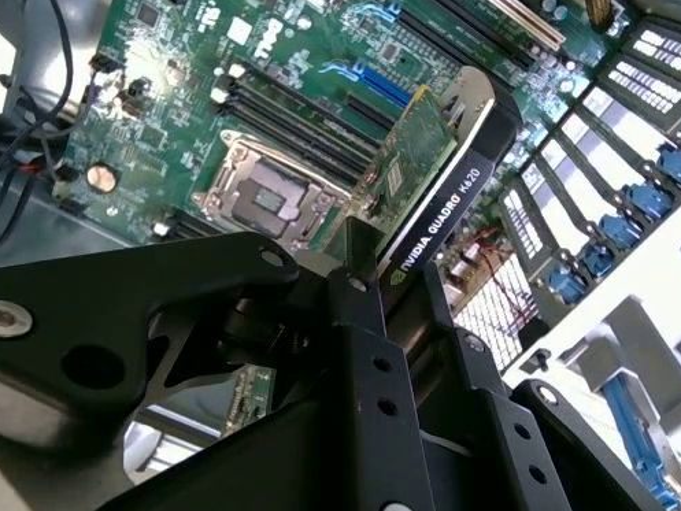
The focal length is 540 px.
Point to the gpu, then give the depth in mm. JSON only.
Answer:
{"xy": [436, 193], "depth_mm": 127}

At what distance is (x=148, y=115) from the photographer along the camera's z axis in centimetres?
38.5

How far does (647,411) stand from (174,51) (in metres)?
0.451

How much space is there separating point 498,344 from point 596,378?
20.4cm

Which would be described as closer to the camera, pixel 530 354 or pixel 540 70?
pixel 530 354

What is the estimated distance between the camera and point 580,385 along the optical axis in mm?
513

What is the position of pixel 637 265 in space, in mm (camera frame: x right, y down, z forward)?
(142, 5, 252)

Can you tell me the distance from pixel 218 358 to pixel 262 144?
0.298 metres

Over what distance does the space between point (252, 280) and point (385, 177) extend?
7.6 cm

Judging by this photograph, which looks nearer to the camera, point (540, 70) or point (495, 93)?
point (495, 93)

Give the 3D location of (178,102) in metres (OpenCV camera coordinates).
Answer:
(-0.110, -0.104, 0.379)

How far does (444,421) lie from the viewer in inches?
4.01

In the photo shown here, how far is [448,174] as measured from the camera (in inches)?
4.90

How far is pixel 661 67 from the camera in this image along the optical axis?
291 millimetres

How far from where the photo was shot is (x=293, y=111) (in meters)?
0.376

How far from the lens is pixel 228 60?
0.363 m

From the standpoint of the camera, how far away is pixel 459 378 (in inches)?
4.17

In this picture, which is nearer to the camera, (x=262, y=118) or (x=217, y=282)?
(x=217, y=282)
